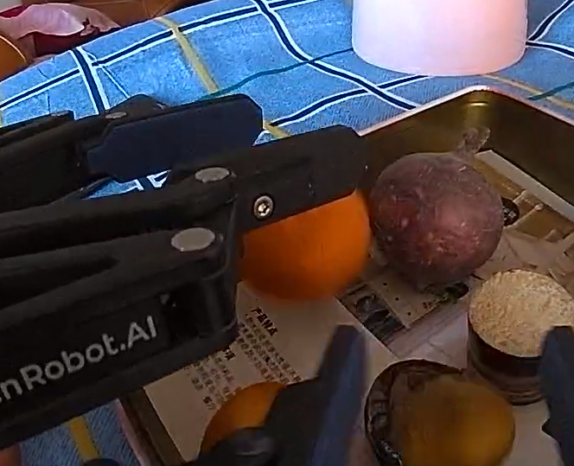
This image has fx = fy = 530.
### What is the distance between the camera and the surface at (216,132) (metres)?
0.165 metres

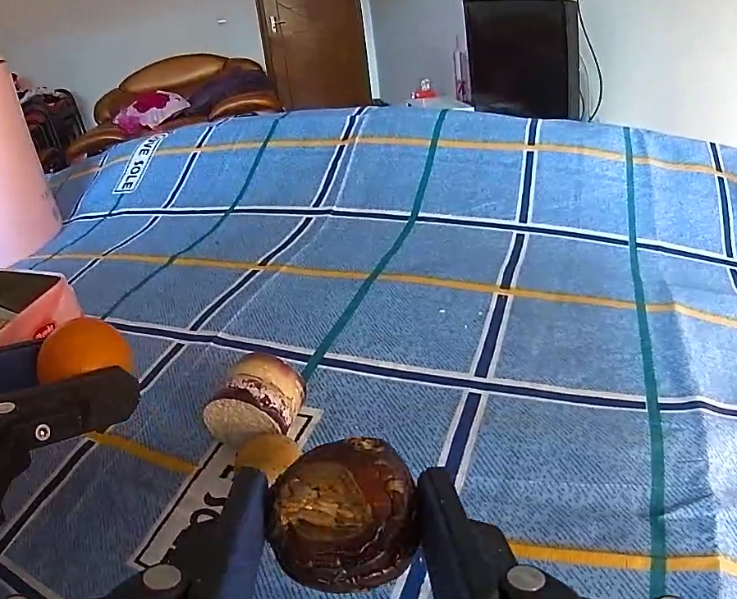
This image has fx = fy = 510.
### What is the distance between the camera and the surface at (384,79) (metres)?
4.054 metres

